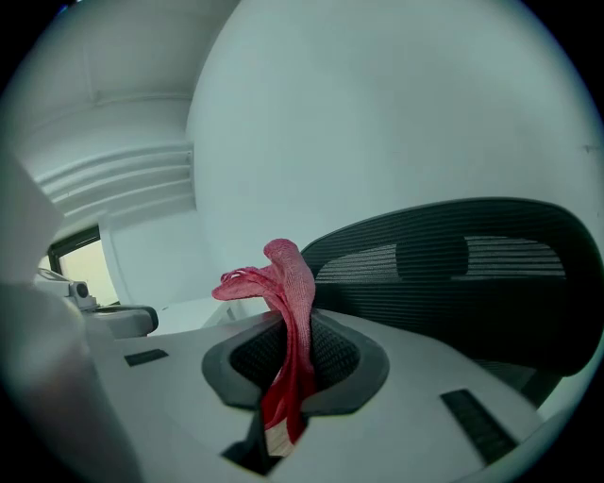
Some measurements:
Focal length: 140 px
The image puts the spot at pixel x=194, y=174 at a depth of 1045 mm.
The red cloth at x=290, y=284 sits 100 mm from the camera.
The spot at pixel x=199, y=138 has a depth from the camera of 780 mm.
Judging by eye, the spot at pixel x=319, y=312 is 94 mm from the camera.
